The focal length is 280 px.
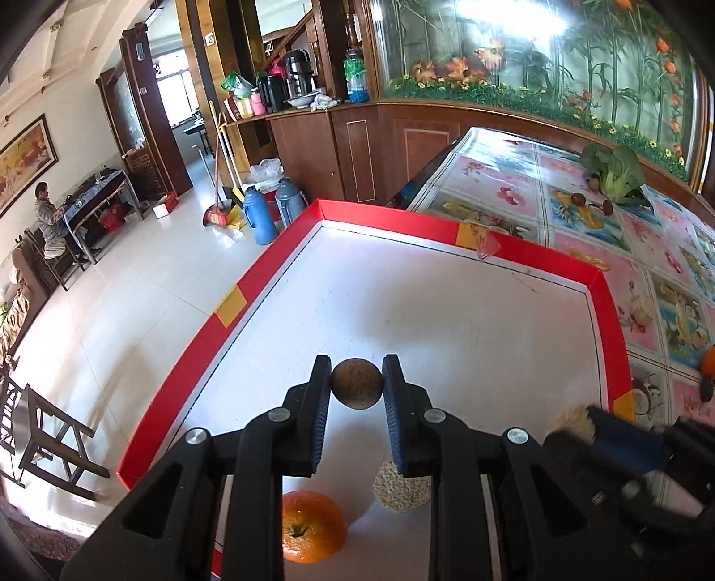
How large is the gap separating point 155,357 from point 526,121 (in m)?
2.078

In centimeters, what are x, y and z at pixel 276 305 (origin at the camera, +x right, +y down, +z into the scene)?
(-5.7, 1.0, 18.9)

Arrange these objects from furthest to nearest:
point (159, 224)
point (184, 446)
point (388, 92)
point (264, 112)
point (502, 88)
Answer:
point (159, 224) → point (264, 112) → point (388, 92) → point (502, 88) → point (184, 446)

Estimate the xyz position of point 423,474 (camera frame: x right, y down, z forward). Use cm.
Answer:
(1.9, 5.3, 6.5)

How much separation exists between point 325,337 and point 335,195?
145.5 cm

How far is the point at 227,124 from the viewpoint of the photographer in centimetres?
143.2

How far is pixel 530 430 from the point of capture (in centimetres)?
11.6

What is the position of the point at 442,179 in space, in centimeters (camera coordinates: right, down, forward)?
(10.8, -14.1, 31.8)

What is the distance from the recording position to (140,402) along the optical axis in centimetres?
91.5

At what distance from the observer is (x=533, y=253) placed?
0.612 ft

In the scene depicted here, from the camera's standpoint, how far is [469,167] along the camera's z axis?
1.162 ft

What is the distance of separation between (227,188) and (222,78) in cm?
88.0

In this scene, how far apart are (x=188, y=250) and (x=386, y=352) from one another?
81.22 inches

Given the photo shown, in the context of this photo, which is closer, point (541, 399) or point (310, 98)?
point (541, 399)

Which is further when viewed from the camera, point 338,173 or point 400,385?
point 338,173

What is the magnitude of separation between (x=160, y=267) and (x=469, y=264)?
7.006 feet

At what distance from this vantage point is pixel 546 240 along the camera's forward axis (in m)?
0.237

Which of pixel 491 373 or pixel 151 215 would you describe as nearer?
pixel 491 373

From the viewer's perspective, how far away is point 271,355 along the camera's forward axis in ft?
0.533

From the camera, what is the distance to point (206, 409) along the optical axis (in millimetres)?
138

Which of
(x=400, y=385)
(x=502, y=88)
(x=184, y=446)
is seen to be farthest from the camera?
(x=502, y=88)

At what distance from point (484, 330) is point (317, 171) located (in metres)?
1.484

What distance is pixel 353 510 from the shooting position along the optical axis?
3.90 inches
